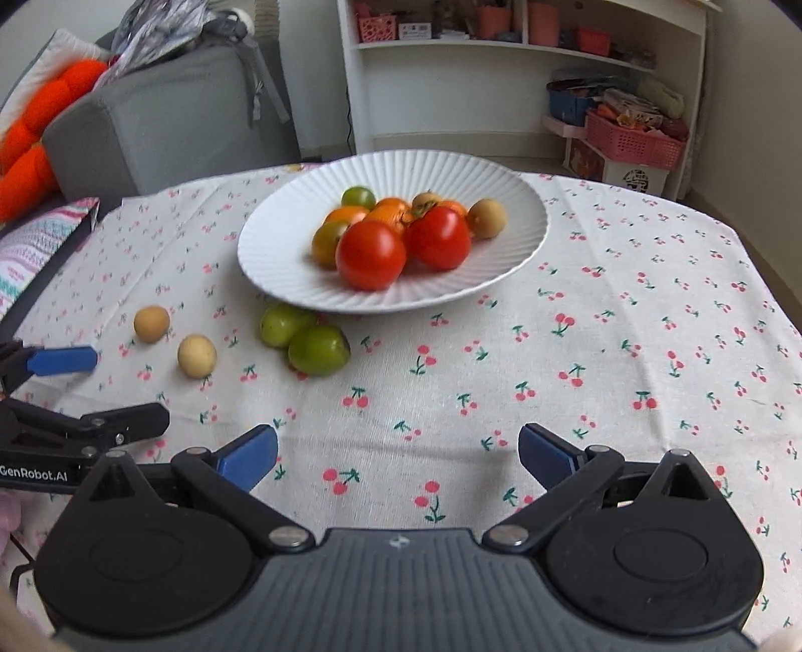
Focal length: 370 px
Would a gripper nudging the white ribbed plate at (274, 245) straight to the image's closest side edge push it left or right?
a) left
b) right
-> a
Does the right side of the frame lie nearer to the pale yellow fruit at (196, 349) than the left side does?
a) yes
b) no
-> b
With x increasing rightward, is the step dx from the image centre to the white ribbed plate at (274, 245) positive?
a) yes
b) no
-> b
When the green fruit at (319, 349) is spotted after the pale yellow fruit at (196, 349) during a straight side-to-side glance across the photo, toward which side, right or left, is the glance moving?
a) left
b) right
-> b
